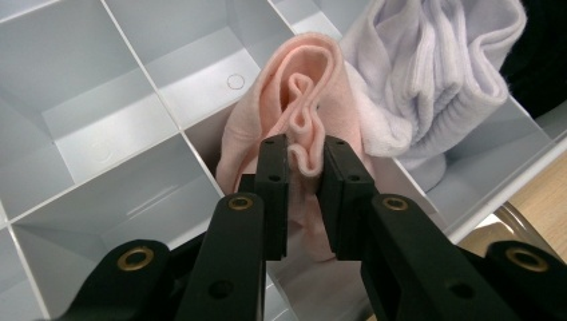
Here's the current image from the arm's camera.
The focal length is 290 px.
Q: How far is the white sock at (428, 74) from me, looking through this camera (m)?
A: About 0.101 m from the camera.
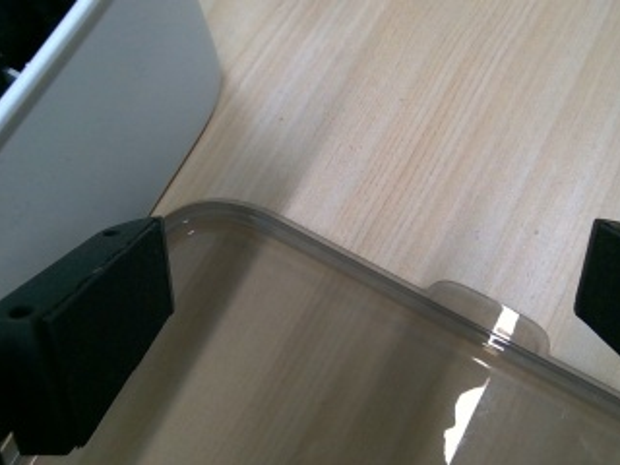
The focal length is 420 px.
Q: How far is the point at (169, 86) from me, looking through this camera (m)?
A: About 0.132 m from the camera.
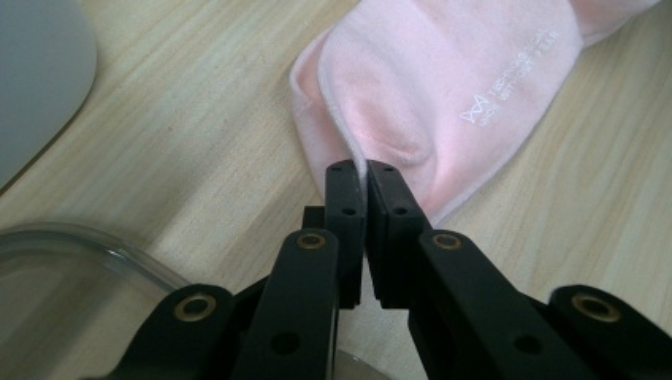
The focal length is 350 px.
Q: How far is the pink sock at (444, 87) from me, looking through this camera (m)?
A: About 0.123 m from the camera.
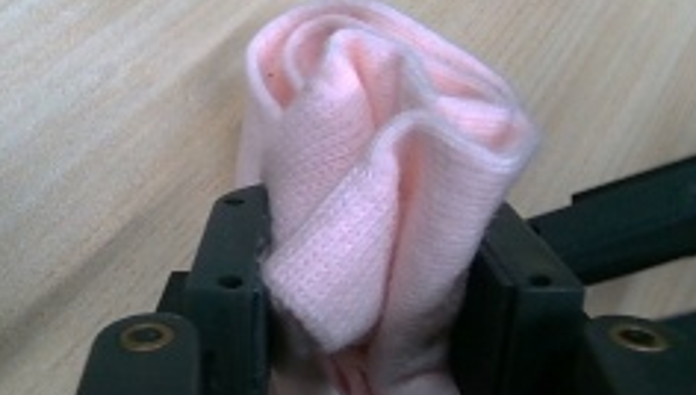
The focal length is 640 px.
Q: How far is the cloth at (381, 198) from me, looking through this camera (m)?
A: About 0.087 m from the camera.
